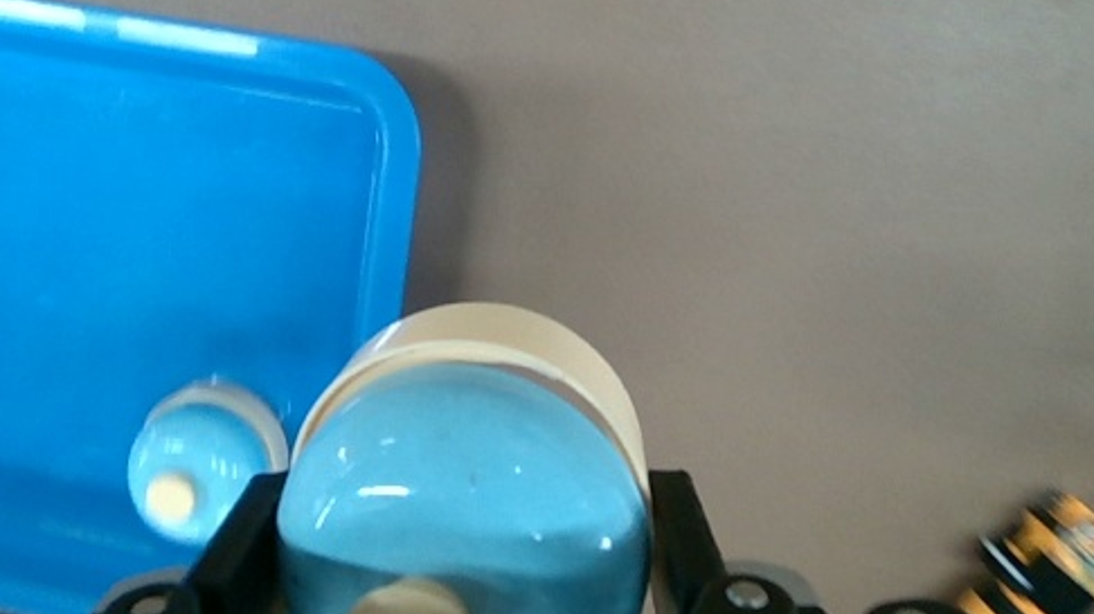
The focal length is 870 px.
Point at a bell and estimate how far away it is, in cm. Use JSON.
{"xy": [469, 525], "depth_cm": 12.0}
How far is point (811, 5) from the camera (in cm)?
32.4
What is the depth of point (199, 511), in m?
0.34
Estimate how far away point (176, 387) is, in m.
0.38
